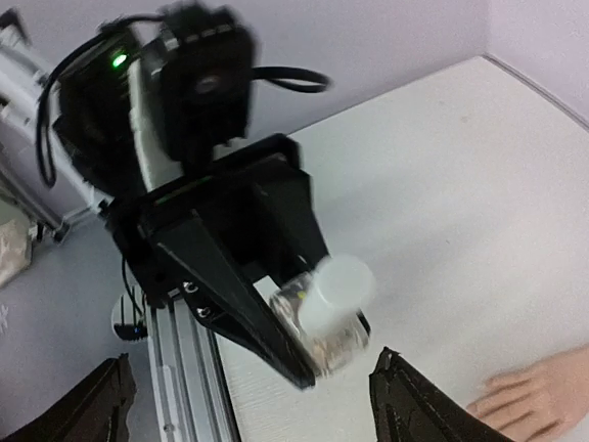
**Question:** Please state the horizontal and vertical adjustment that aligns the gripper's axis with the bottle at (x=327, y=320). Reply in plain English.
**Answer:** Shift it 0.8 in right and 0.2 in up.

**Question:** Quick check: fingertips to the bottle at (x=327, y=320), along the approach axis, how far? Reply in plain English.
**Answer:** Estimated 0.6 in.

